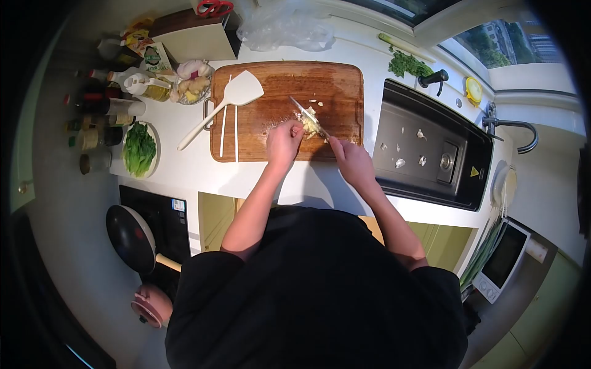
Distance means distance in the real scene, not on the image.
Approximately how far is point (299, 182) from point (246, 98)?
0.288 m

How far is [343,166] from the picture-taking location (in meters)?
0.394

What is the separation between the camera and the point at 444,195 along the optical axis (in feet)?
2.719

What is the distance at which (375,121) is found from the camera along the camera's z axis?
20.50 inches

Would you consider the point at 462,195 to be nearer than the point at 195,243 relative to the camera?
No

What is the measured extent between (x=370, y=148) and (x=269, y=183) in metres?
0.334

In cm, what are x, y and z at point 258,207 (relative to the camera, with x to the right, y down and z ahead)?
(-8.8, 3.3, 40.8)

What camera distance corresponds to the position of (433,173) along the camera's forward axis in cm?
80.1

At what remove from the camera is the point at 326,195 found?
583 mm

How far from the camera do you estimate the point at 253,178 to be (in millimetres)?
543

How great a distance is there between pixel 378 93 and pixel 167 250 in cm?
102.8

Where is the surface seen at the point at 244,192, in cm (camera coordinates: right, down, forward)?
(-16.4, -0.1, 55.1)

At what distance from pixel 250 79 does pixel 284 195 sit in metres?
0.360

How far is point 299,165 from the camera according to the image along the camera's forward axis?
553 mm

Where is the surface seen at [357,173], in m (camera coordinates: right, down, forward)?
(0.121, -0.038, 0.381)

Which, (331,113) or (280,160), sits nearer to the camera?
(280,160)

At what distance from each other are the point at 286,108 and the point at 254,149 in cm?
14.5

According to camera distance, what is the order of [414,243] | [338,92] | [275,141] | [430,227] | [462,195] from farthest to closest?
[430,227] > [462,195] > [338,92] > [275,141] > [414,243]

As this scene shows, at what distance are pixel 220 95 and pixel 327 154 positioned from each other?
355 mm

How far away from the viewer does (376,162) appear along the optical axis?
2.488 ft

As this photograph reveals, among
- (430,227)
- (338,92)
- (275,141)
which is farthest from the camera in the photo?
(430,227)

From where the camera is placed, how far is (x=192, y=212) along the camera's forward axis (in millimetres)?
665

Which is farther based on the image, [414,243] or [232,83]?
[232,83]
